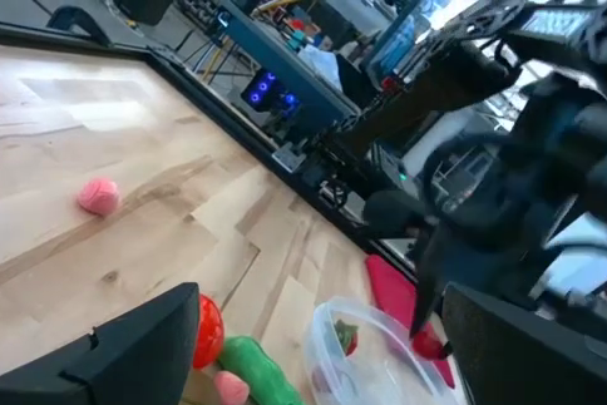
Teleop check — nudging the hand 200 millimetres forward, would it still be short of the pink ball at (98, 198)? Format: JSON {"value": true}
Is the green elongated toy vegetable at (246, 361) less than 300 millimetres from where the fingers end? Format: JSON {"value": true}
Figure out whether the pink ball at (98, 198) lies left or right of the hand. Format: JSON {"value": "left"}
